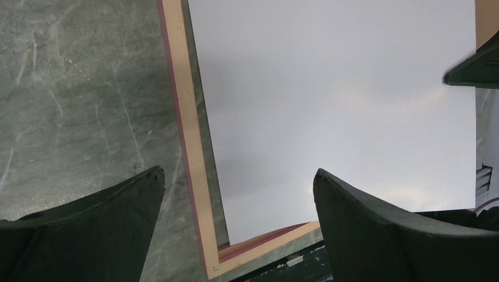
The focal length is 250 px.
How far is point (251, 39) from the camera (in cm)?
27.3
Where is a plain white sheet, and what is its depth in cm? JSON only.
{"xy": [328, 97], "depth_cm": 31.0}
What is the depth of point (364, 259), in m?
0.083
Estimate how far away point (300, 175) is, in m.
0.337
